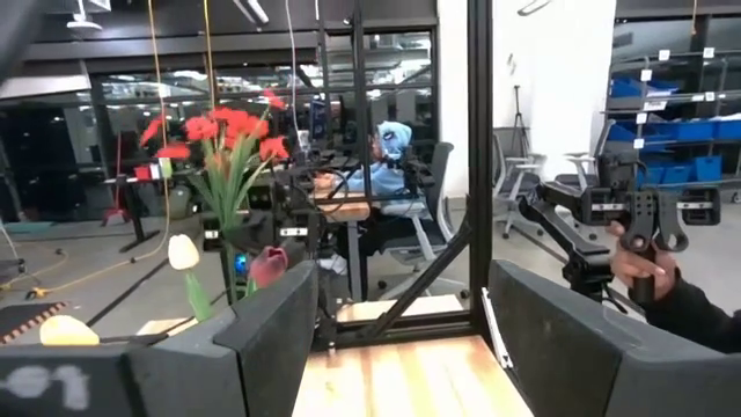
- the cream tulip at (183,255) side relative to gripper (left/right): Left
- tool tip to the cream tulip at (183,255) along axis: 33 cm
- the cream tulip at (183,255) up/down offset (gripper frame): Down by 16 cm
